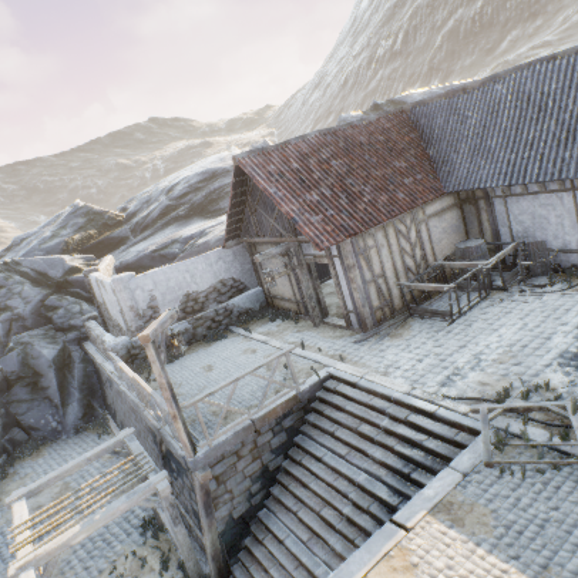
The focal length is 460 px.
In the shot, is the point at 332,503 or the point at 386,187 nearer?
the point at 332,503

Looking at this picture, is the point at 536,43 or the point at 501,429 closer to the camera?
the point at 501,429

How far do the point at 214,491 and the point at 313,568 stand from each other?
2.62 m

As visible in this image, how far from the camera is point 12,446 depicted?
20.3 meters

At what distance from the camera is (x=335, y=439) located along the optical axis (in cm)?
1096

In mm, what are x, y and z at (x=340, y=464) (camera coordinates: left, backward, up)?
(-1106, -10357, -3780)

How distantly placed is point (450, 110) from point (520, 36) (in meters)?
79.4

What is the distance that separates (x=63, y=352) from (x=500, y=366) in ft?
62.2

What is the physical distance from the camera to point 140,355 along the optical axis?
53.6ft

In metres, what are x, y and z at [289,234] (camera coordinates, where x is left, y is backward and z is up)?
(0.00, -14.20, 1.77)

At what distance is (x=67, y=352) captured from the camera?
21.4 metres

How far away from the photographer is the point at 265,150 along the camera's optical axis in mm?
14266

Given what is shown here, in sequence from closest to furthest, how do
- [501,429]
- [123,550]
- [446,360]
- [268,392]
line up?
[501,429] < [446,360] < [268,392] < [123,550]

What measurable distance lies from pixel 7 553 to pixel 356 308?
42.4 ft

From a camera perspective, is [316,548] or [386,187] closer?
[316,548]

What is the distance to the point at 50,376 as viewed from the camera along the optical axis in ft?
68.0

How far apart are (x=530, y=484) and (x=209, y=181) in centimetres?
2783

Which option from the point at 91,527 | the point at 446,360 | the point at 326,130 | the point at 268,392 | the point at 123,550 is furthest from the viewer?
the point at 326,130

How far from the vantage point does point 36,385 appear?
827 inches

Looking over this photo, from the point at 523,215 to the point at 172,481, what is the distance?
12756mm

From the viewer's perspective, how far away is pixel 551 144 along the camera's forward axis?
1221cm

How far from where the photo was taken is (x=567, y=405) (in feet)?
26.9

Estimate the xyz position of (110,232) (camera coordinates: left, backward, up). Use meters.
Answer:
(12.34, -30.69, 3.96)
